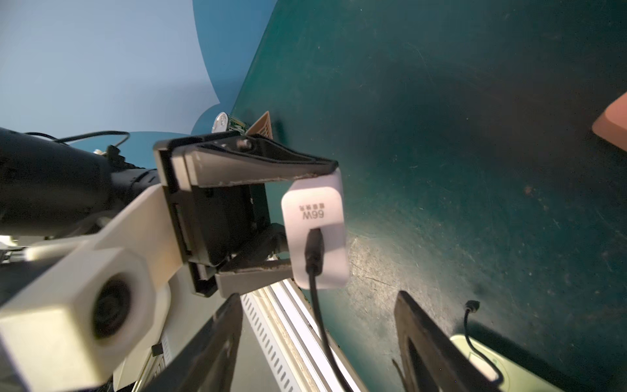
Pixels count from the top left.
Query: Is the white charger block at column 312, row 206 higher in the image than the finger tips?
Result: yes
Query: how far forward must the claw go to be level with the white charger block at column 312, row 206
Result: 2.9 cm
